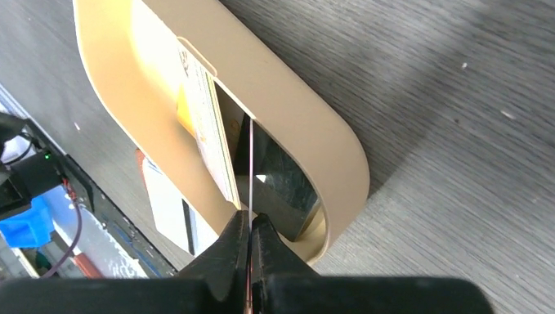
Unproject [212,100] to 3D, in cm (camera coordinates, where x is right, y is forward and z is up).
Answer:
(-3.1, 16.7, 2.6)

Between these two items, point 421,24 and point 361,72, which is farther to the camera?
point 361,72

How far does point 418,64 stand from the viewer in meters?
0.13

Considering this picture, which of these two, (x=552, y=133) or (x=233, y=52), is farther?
(x=233, y=52)

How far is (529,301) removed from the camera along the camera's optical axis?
0.485 feet

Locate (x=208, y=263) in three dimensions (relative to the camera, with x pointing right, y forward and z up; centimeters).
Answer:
(-1.7, 8.6, -2.7)

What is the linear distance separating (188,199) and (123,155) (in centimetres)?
19.3

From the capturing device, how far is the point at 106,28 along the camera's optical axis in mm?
216

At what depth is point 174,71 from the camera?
0.23m

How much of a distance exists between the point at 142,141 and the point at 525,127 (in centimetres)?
19.9

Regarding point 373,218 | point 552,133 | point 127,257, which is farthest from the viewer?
point 127,257

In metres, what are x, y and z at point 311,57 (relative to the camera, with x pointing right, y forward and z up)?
(0.015, 0.163, 0.044)

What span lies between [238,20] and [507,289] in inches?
6.64

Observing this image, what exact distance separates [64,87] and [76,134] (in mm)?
78

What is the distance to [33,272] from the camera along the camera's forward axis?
11.772 ft

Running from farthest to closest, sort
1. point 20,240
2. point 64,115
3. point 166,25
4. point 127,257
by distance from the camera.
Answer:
point 20,240
point 127,257
point 64,115
point 166,25

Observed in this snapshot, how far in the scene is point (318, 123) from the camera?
15.0 centimetres

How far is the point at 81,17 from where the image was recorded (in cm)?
20.1

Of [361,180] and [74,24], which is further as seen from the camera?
[74,24]

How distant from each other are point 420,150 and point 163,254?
383 millimetres

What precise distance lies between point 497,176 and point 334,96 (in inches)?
2.82

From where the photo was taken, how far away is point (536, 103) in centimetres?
11.6

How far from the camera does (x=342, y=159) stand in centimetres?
15.1
